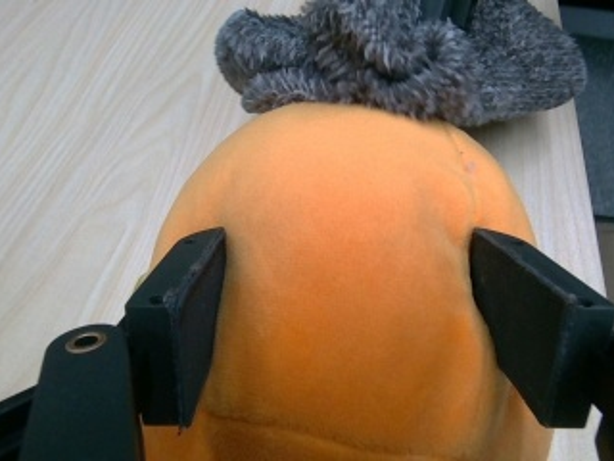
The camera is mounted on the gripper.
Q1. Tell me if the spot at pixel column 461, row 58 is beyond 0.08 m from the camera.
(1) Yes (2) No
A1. 1

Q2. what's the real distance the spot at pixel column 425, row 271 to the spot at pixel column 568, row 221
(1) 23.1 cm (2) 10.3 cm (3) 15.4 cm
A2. 3

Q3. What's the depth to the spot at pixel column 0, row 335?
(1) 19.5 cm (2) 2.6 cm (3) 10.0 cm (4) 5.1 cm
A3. 1

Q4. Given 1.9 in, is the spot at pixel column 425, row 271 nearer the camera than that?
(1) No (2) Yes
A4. 1

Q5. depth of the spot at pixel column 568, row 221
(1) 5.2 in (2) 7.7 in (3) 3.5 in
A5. 2

